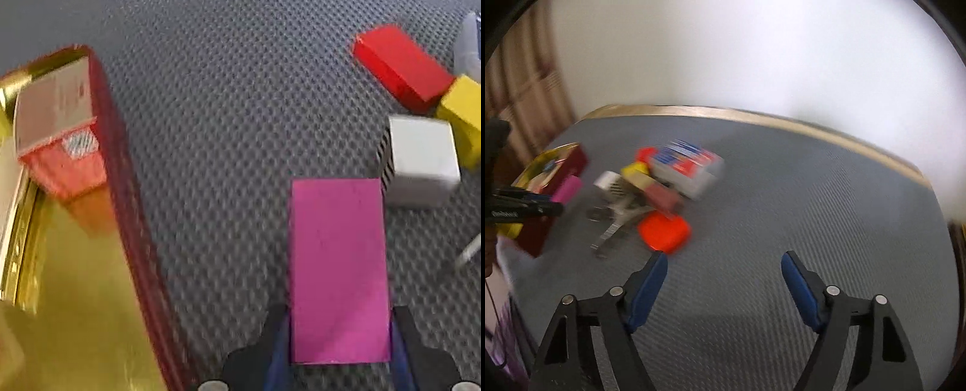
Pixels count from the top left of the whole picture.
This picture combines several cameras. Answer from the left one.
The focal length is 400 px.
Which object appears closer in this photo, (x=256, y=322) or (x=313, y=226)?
(x=313, y=226)

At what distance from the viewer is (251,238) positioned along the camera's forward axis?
6.87 inches

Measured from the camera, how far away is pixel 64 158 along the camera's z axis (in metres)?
0.161

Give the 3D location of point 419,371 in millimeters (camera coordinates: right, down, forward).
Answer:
(40, 41, 78)

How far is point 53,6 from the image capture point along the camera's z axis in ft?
0.896

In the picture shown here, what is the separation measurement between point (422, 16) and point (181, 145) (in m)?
0.182

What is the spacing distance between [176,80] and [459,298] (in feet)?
0.615

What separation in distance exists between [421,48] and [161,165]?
170 mm

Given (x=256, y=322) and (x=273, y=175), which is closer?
(x=256, y=322)

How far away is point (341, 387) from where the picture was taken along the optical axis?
0.143 metres

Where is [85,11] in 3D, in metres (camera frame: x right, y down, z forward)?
(-0.125, -0.136, 0.262)

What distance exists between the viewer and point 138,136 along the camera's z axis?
0.204m

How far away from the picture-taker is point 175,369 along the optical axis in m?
0.147

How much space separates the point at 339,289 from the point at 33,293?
148mm

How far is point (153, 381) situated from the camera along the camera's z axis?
0.499 feet

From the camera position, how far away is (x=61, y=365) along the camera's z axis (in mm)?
158

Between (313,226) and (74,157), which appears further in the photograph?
(74,157)
